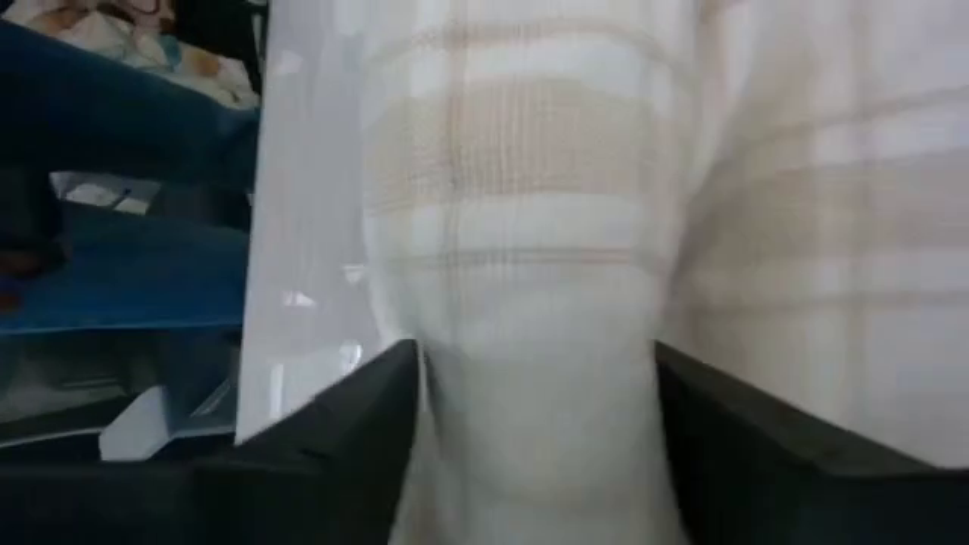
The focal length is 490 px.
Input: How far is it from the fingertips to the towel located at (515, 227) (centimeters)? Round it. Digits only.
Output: 3
